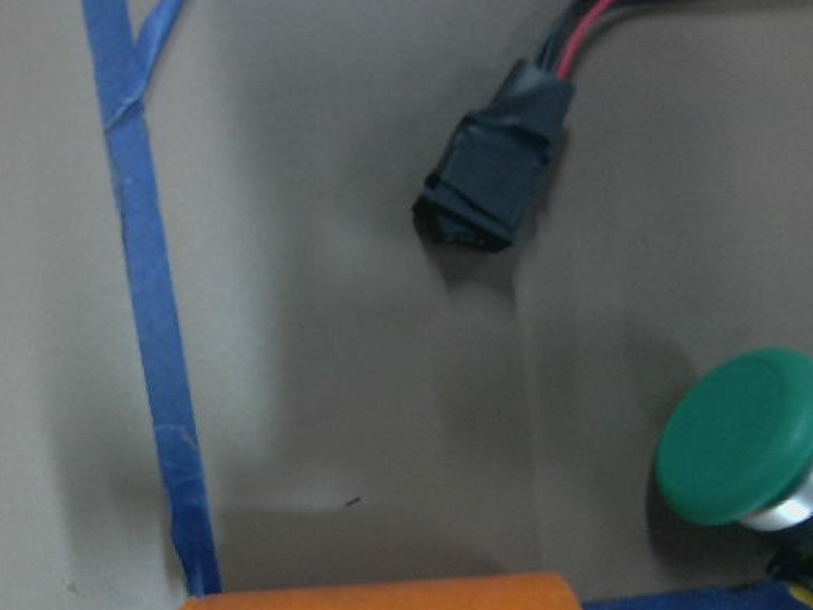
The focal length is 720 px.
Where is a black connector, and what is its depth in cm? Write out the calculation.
Position in the image: (480, 190)
Opposite edges: (454, 242), (536, 67)
Span in pixels = sqrt((536 - 454)**2 + (242 - 67)**2) = 193 px
Real span ~ 3.8 cm
Distance from the camera = focal length * real span / span in pixels = 720 * 3.8 / 193 = 14.2 cm
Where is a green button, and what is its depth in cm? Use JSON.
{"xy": [736, 449], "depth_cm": 13.6}
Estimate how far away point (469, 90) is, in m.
0.156
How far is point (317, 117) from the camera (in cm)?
15.8
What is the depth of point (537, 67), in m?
0.152
